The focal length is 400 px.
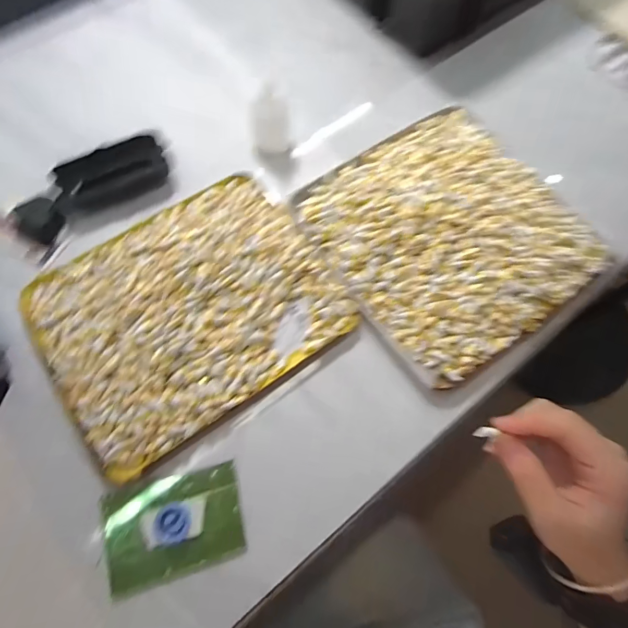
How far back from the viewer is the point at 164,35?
50.7 cm

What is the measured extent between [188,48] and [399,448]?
0.540 meters

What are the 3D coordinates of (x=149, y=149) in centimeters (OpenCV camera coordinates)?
(-16.8, -16.8, 41.3)

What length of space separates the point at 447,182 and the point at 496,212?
0.054 m

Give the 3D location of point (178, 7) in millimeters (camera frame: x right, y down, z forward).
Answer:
(-175, -395, 519)

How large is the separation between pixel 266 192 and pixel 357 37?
10.00 inches

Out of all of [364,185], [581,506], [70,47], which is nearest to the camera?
[581,506]

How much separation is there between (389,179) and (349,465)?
0.886ft

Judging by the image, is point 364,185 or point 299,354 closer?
point 299,354

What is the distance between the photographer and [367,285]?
365 mm

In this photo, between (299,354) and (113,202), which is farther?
(113,202)

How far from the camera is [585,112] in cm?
47.8

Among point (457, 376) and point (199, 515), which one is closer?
point (199, 515)

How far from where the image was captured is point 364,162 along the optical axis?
41.6cm

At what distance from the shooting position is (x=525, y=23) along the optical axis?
0.503 meters

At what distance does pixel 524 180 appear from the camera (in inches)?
15.87

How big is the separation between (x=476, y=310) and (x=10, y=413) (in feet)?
1.327

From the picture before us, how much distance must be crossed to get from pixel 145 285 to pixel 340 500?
0.818 ft

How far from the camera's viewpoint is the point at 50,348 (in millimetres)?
339

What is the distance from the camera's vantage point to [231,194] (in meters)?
0.402

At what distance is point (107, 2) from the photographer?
49.6 cm

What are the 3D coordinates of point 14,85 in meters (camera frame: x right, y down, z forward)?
(-0.318, -0.243, 0.429)

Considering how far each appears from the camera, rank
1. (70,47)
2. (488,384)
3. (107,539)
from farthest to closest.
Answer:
(70,47)
(488,384)
(107,539)
